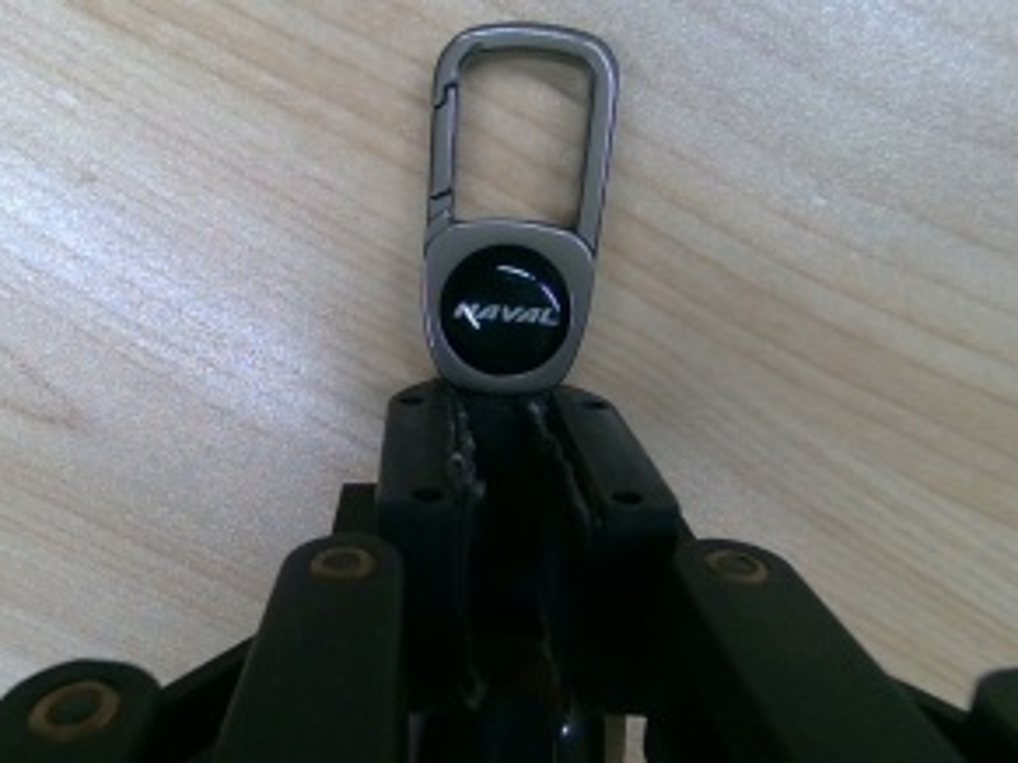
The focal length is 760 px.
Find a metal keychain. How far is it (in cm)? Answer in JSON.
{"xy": [509, 267], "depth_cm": 8.1}
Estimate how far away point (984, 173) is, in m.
0.095
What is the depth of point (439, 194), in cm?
9.4
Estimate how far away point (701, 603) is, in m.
0.066
